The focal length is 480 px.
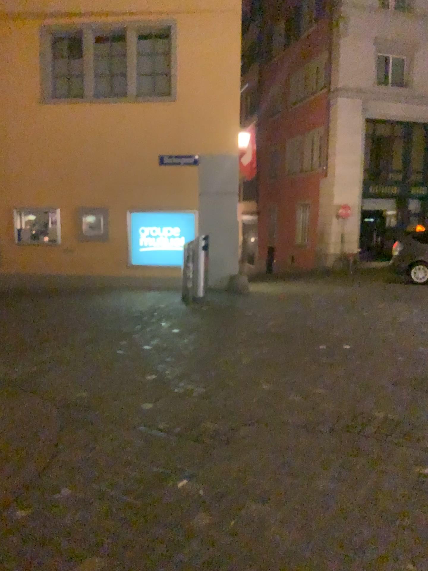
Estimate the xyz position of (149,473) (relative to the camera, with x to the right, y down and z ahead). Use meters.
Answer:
(-0.38, 1.14, 2.83)

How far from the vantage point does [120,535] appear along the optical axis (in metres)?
2.28

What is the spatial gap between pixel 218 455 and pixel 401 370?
7.92 ft

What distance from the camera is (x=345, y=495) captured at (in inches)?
101

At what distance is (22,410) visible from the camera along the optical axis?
149 inches

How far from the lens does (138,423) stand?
351 centimetres

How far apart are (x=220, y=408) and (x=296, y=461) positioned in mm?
981

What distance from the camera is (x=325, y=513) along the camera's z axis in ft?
7.95

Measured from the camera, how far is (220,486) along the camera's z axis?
8.80 feet

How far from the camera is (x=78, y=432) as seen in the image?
3.38m

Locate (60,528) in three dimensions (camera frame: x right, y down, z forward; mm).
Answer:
(-747, 1217, 2342)

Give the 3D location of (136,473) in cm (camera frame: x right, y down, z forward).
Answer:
(-46, 114, 284)

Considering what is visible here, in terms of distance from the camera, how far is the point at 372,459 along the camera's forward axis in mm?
2949

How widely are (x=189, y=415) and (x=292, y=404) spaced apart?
851 millimetres

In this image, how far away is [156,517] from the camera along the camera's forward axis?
240 cm
